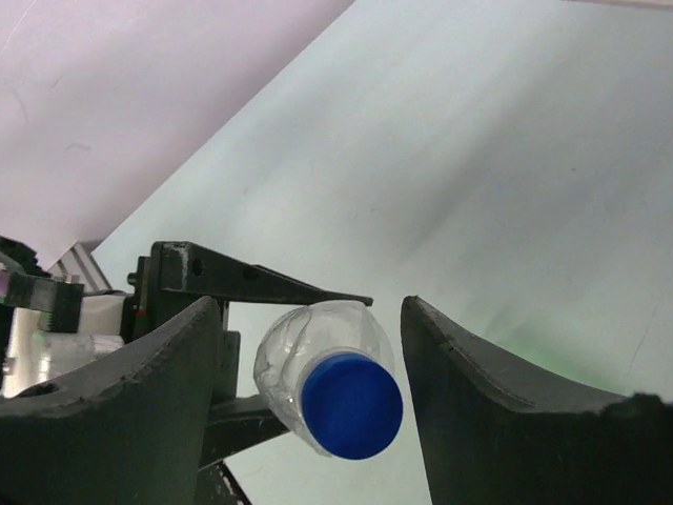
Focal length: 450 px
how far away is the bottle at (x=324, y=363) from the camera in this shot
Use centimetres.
13.3
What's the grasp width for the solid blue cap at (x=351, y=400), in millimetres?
30
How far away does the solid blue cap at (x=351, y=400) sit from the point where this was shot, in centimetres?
13.1
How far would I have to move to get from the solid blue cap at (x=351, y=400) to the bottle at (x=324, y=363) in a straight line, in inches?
0.5
